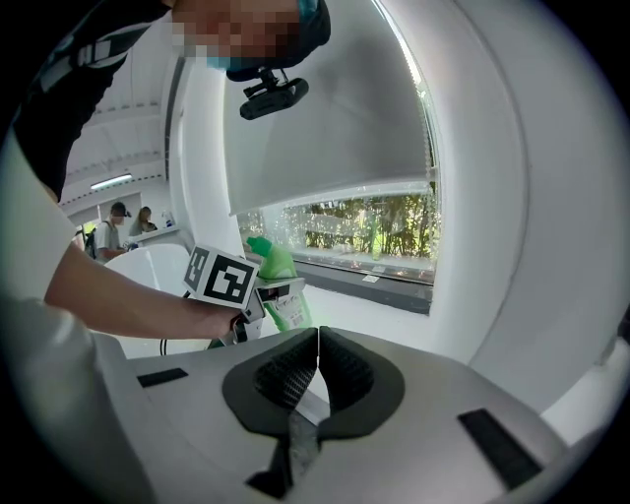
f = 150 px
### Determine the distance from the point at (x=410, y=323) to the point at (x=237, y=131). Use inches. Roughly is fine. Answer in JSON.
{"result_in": 34}

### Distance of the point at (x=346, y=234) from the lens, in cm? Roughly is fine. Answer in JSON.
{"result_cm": 64}

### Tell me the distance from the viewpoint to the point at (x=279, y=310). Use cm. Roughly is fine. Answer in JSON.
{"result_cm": 27}

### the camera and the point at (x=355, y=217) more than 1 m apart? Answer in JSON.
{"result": false}

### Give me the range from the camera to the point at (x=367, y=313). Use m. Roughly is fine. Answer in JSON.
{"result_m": 0.38}

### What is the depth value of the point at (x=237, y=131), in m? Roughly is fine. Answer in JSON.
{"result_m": 0.45}

